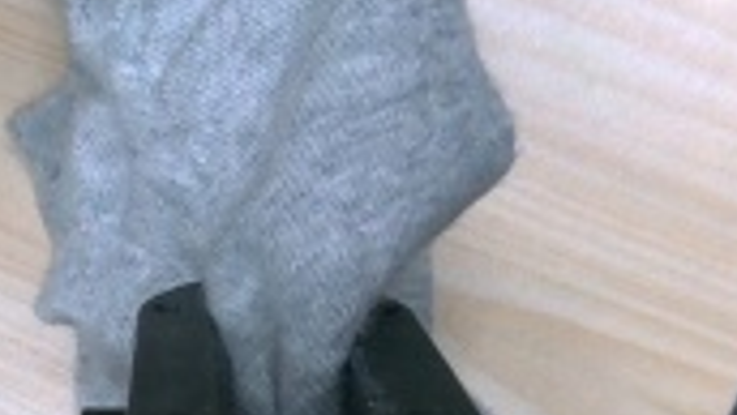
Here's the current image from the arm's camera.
Question: If you stretched a string from the spot at pixel (83, 237) straight to the spot at pixel (353, 74), how long would it be (m)? Format: JSON
Answer: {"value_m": 0.050}

Question: For this image, determine the depth of the grey sock at (289, 156). Answer in m. Format: JSON
Answer: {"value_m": 0.104}

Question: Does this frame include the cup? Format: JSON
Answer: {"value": false}

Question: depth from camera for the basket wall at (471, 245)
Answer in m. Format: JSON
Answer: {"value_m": null}

